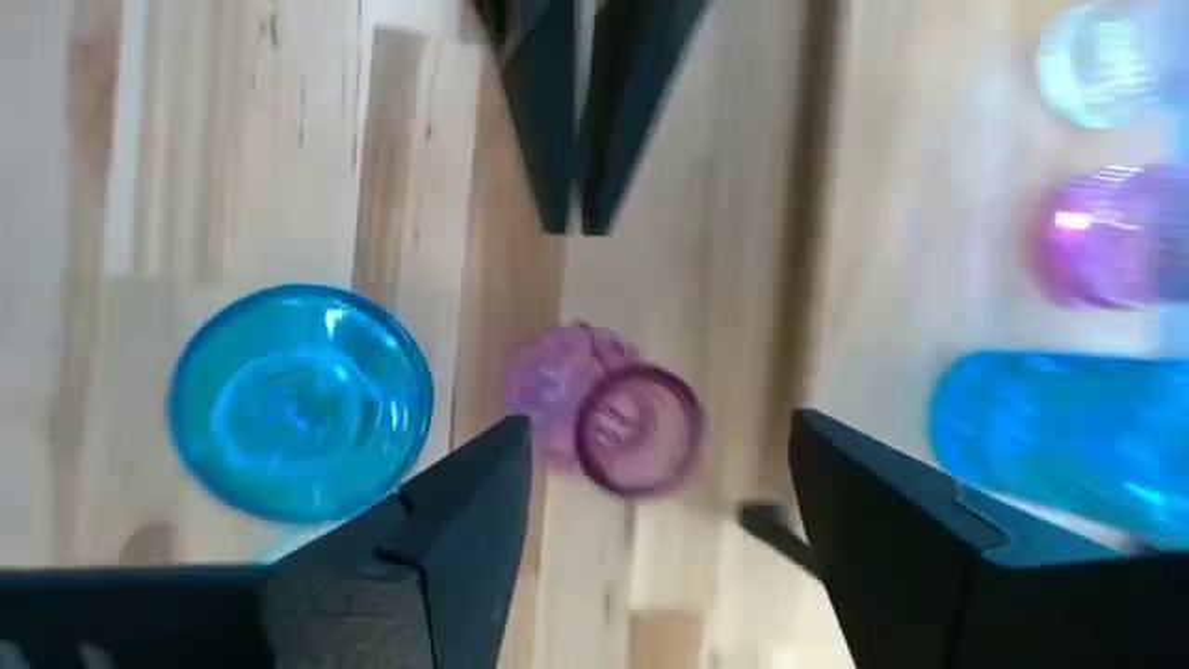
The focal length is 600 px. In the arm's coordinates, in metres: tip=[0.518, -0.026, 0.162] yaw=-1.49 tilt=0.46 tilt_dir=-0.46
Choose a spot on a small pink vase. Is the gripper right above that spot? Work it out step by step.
Small pink vase: pixel (617, 419)
Where the gripper would land: (596, 411)
Offset right in the image ≈ 0.006 m
Offset up in the image ≈ -0.001 m
Image right, in the arm's axes = (cos(yaw), sin(yaw)) = (cos(-1.49), sin(-1.49)) = (0.081, -0.997)
Image up, in the arm's axes = (-sin(yaw), cos(yaw)) = (0.997, 0.081)
Move = offset right × image right + offset up × image up = 0.006 × (0.081, -0.997) + (-0.001) × (0.997, 0.081) = (-0.001, -0.006) m
New position = tip + move = (0.518, -0.026) + (-0.001, -0.006) = (0.517, -0.032) m
Distance to move = √((-0.001)² + (-0.006)²) = 0.006 m
Lined up (within 0.02 m)? 0.006 < 0.02, so yes
